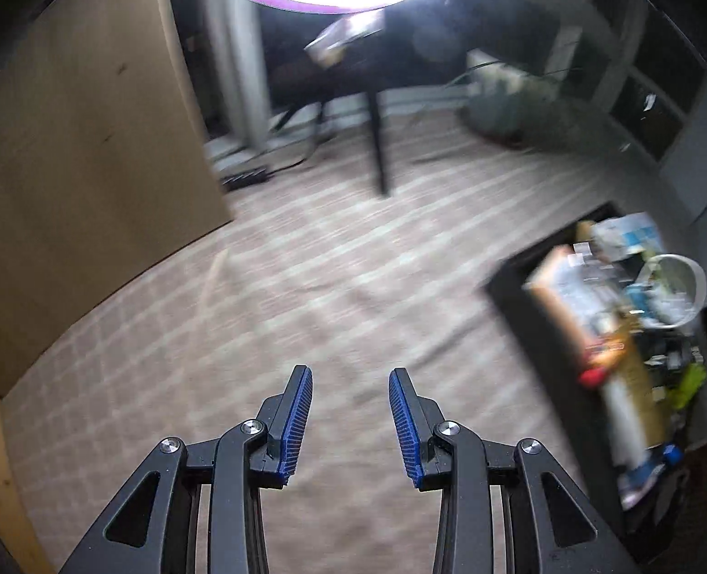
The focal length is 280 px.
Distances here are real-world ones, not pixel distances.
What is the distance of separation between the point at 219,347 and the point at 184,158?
0.180 m

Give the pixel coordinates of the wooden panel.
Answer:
(88, 139)

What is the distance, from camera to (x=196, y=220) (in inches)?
10.56

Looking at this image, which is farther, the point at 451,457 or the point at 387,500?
the point at 387,500

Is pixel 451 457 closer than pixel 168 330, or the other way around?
pixel 451 457

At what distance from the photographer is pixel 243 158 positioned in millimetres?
332

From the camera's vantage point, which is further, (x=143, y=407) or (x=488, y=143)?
(x=488, y=143)

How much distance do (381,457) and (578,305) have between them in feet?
0.746

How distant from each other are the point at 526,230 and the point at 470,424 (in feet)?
0.836

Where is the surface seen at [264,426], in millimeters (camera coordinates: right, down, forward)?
(-27, 42, 75)

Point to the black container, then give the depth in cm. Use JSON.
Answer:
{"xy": [531, 325], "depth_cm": 22.4}

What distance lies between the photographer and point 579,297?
8.19 inches

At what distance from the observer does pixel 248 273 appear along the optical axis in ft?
0.887

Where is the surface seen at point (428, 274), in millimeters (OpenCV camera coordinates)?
(76, -12, 277)

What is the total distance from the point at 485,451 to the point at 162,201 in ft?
1.010

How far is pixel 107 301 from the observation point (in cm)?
24.7

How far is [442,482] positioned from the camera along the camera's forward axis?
6.2 centimetres

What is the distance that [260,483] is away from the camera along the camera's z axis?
6.2 centimetres

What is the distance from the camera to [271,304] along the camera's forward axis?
10.09 inches
